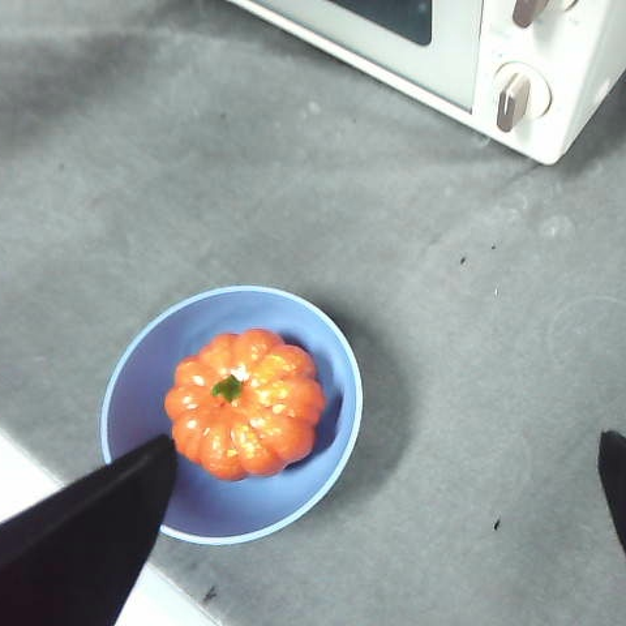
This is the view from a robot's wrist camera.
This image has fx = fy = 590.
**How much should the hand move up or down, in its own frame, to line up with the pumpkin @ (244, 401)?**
8.0 centimetres down.

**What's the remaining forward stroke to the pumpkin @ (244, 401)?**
16.1 centimetres.

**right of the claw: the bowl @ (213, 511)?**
No.

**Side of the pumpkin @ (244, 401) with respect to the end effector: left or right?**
Left.

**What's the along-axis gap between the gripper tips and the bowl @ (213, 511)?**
14.4 centimetres.

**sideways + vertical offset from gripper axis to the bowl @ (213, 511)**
9.1 centimetres left, 13.6 centimetres down.

